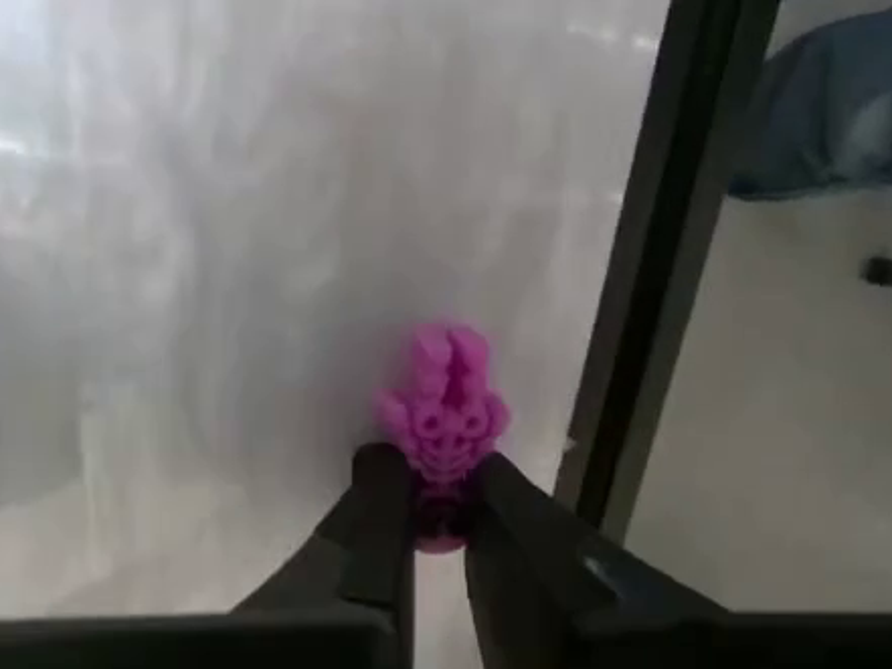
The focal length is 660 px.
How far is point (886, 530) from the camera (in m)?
1.504
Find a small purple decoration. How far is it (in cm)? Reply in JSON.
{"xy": [437, 421], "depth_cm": 9.9}
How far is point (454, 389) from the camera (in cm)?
10.3
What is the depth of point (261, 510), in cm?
11.4
